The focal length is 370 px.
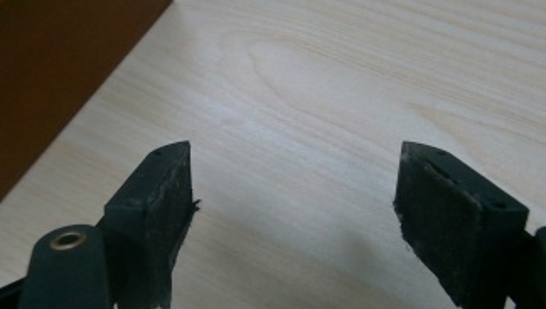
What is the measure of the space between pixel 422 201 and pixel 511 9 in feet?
0.448

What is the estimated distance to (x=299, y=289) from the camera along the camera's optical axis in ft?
0.375

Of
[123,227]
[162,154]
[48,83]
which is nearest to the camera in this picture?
[123,227]

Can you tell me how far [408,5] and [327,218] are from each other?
109 millimetres

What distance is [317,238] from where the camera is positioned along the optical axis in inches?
4.76

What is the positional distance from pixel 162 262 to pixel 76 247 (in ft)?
0.058

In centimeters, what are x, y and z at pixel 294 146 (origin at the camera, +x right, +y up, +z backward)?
(0.8, 0.3, -13.5)

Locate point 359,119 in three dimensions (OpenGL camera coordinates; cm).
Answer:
(3.3, 1.4, -14.1)

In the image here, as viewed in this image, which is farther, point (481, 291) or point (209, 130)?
point (209, 130)

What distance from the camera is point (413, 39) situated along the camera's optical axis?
158mm

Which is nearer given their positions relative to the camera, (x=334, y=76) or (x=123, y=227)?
(x=123, y=227)

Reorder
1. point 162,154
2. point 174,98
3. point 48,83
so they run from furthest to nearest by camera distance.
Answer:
1. point 174,98
2. point 48,83
3. point 162,154

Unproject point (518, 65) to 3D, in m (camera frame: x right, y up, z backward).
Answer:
(0.102, 0.037, -0.154)

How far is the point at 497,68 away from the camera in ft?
0.501

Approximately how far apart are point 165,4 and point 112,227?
0.125m

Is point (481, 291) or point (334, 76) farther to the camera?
point (334, 76)

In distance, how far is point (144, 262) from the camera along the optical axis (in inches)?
2.66

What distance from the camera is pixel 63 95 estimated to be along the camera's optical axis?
0.417ft

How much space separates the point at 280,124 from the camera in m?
0.139

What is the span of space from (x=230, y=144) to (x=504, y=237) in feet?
0.296

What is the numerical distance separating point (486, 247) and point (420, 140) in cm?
7.4

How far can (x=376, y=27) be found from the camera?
16.1cm

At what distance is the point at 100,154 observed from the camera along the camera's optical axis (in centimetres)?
13.1
